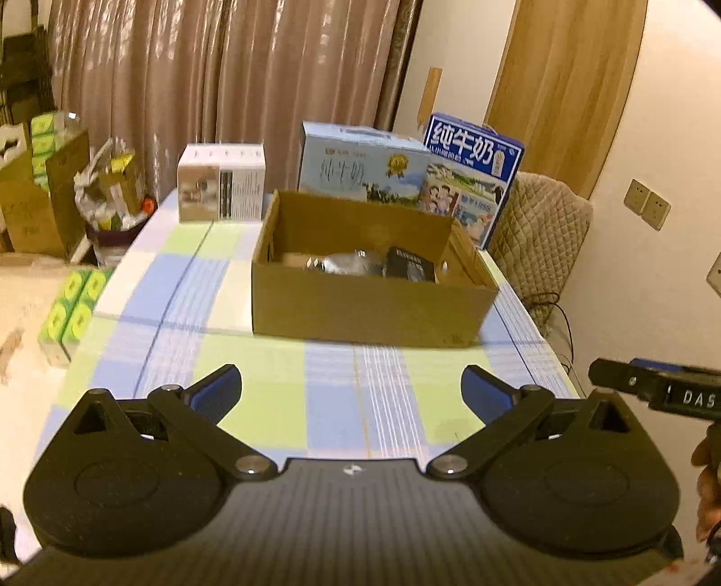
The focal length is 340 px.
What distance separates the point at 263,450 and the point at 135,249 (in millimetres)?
447

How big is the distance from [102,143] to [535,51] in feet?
5.935

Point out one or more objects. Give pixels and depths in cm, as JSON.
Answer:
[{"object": "open cardboard box", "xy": [361, 307], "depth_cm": 42.7}, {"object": "taller dark-blue milk case", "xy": [473, 167], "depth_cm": 68.1}, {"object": "light-blue milk carton case", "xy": [356, 167], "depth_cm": 64.7}, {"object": "white carton", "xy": [221, 183], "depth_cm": 59.7}, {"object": "small black box", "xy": [410, 265], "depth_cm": 50.9}, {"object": "checked tablecloth", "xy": [334, 406], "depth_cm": 39.2}]

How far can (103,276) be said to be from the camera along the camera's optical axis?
693 millimetres

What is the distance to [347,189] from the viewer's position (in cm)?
67.5

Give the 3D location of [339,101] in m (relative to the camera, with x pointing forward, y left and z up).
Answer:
(1.345, 0.054, 0.822)

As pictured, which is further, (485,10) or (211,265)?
(485,10)

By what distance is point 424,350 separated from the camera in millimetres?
492

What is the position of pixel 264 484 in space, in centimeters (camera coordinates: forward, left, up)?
(5.3, 1.6, -3.7)

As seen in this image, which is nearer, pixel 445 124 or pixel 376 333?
pixel 376 333

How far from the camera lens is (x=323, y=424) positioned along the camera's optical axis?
1.207ft

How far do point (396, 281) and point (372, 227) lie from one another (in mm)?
211

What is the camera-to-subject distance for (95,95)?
3.481ft

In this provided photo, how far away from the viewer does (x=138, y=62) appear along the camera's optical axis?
1.046 m

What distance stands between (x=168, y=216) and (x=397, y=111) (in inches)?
45.25

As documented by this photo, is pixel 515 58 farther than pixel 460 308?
Yes

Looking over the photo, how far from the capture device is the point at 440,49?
0.915m

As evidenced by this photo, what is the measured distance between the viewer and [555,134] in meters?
0.740
